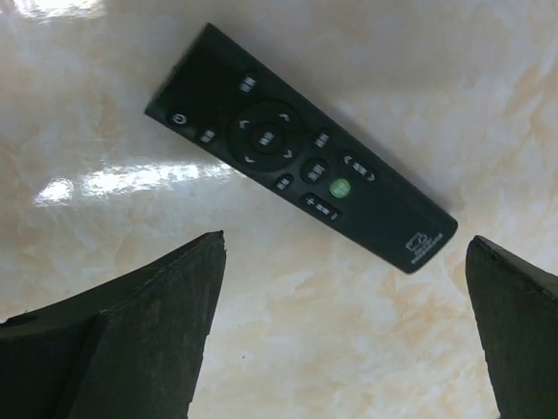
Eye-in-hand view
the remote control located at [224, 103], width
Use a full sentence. For the remote control located at [224, 103], the width is 3.8 cm.
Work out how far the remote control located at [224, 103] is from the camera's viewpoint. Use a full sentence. The image puts the remote control located at [224, 103] at a depth of 14.9 cm.
